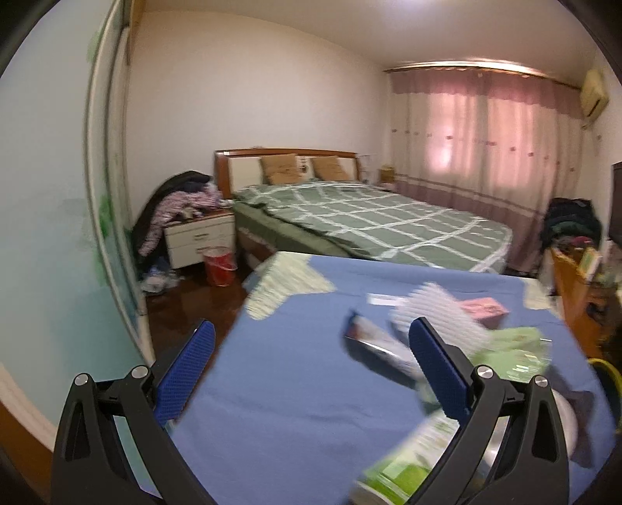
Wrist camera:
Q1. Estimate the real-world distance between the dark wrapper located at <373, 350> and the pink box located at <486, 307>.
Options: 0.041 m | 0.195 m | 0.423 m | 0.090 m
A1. 0.195 m

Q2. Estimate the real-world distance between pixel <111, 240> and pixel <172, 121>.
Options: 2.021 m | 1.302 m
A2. 1.302 m

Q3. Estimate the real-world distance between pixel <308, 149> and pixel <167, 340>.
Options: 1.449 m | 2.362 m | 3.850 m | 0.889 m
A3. 2.362 m

